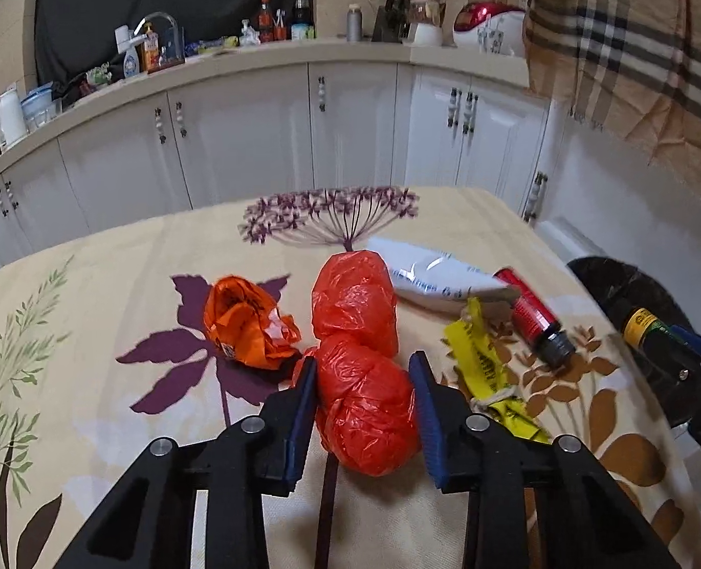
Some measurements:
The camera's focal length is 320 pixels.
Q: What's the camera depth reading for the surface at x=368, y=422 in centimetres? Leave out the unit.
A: 9.7
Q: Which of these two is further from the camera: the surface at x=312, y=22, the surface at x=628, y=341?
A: surface at x=312, y=22
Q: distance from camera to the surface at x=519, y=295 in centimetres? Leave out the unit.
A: 15.4
